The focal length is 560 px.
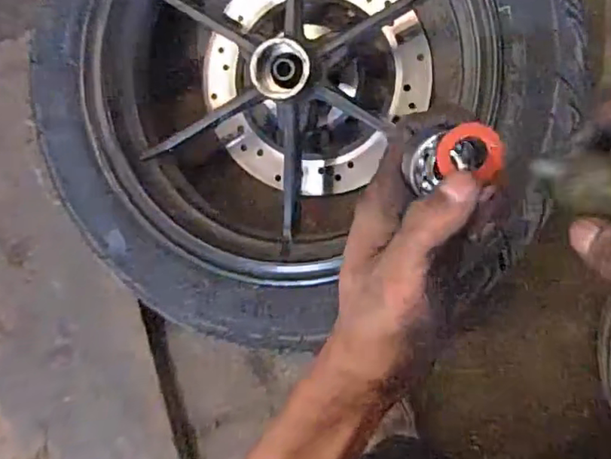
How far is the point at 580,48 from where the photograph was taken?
1.165ft

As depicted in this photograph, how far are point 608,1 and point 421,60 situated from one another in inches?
6.50

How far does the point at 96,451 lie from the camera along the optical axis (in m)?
0.628

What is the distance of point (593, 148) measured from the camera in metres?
0.238

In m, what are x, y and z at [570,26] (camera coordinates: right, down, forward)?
(0.184, -0.140, 0.352)

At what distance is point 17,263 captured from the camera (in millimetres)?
625

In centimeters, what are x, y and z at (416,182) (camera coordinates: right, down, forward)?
(5.4, -2.3, 26.3)

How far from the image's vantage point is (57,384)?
627 mm

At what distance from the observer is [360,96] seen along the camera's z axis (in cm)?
48.4

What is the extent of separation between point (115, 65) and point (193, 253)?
0.541ft

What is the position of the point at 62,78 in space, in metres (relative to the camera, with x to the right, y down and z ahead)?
(-0.191, -0.124, 0.463)

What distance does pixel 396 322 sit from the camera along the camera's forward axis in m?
0.252

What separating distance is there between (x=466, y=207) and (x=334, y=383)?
0.354 ft

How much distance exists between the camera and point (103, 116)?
0.467 metres

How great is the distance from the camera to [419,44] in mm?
475
